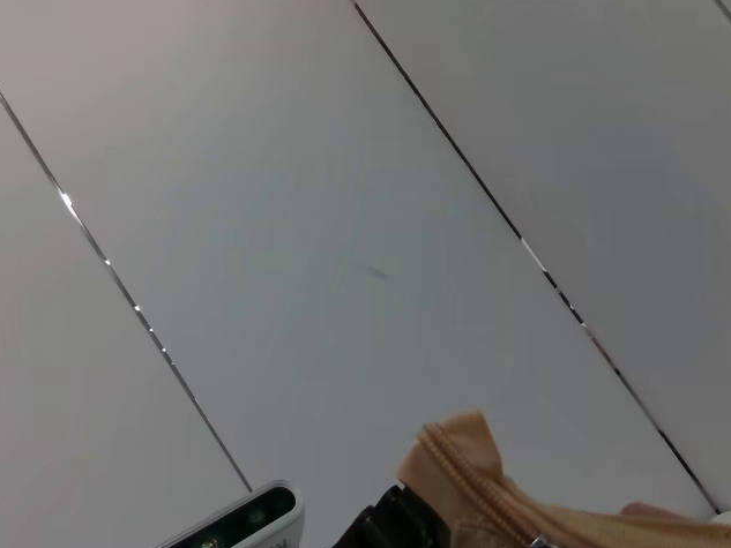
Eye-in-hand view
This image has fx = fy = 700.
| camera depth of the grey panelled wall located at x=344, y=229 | 778 millimetres |
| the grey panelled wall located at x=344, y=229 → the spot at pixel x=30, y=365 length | 351 millimetres |
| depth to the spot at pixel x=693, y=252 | 699 millimetres |
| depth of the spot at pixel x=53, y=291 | 733 millimetres |
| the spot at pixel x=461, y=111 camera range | 792 millimetres |
